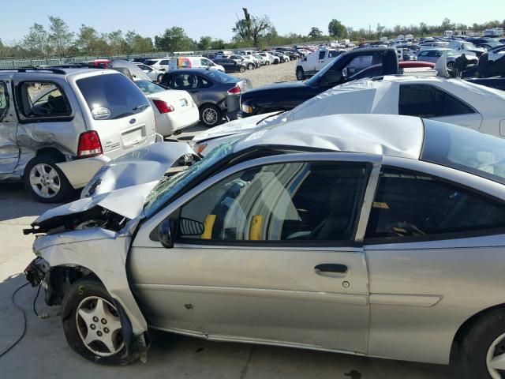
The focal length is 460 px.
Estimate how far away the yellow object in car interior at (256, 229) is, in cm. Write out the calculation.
Opposite edges: (257, 214), (254, 240)
Physical span ≈ 15.6 cm
Apparent span = √((257 − 254)² + (240 − 214)²) = 26 px
Depth = focal length × physical span / apparent span = 460 × 15.6 / 26 = 276.0 cm
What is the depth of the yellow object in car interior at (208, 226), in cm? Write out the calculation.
Opposite edges: (211, 214), (205, 239)
Physical span ≈ 15.7 cm
Apparent span = √((211 − 205)² + (239 − 214)²) = 26 px
Depth = focal length × physical span / apparent span = 460 × 15.7 / 26 = 277.8 cm
